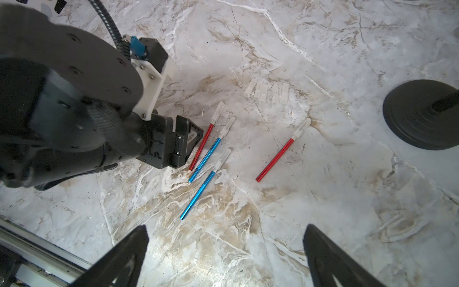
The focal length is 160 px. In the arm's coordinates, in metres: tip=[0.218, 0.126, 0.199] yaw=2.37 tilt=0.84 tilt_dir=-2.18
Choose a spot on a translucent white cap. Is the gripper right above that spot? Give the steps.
Translucent white cap: pixel (297, 134)
Spot straight below the gripper: (247, 218)
Gap right in the picture ≈ 0.095 m
Gap up in the picture ≈ 0.132 m
Picture right, in the arm's axes = (cos(yaw), sin(yaw)) = (cos(2.37), sin(2.37)) = (-0.717, 0.697)
Picture up, in the arm's axes = (-sin(yaw), cos(yaw)) = (-0.697, -0.717)
Move = gap right · picture right + gap up · picture up = 0.095 · (-0.717, 0.697) + 0.132 · (-0.697, -0.717) = (-0.160, -0.028) m
New position = tip + move = (0.218, 0.126) + (-0.160, -0.028) = (0.058, 0.098) m
Length of the move = √((-0.160)² + (-0.028)²) = 0.162 m
Lined up (within 0.02 m)? 0.162 ≥ 0.02, so no
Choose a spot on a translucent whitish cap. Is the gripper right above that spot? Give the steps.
Translucent whitish cap: pixel (222, 159)
Spot straight below the gripper: (247, 218)
Gap right in the picture ≈ -0.042 m
Gap up in the picture ≈ 0.093 m
Picture right, in the arm's axes = (cos(yaw), sin(yaw)) = (cos(2.37), sin(2.37)) = (-0.717, 0.697)
Picture up, in the arm's axes = (-sin(yaw), cos(yaw)) = (-0.697, -0.717)
Move = gap right · picture right + gap up · picture up = -0.042 · (-0.717, 0.697) + 0.093 · (-0.697, -0.717) = (-0.035, -0.096) m
New position = tip + move = (0.218, 0.126) + (-0.035, -0.096) = (0.183, 0.030) m
Length of the move = √((-0.035)² + (-0.096)²) = 0.102 m
Lined up (within 0.02 m)? 0.102 ≥ 0.02, so no
